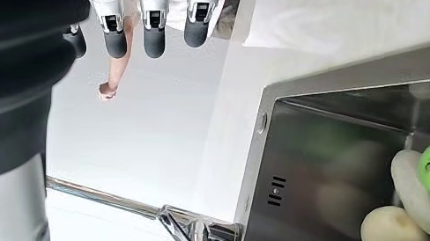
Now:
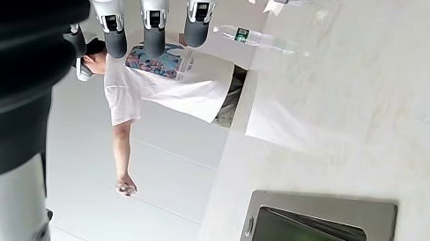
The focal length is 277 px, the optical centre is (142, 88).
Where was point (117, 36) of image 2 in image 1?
on the gripper
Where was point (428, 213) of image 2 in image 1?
out of view
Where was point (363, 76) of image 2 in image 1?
out of view
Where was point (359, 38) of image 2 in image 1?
out of view
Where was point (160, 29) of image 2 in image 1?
on the gripper
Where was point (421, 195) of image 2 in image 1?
out of view
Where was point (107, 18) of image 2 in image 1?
on the gripper
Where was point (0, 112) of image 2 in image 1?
on the gripper
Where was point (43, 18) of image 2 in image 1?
on the gripper
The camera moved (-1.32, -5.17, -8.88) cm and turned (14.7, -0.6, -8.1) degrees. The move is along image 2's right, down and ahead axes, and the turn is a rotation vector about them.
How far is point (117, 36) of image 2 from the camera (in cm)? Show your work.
Same point in image 1: it moves with the camera, so can't triangulate
Depth ≈ 17.9 cm
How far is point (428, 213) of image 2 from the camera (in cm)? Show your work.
Same point in image 1: out of view, so can't triangulate
Depth ≈ 16.4 cm
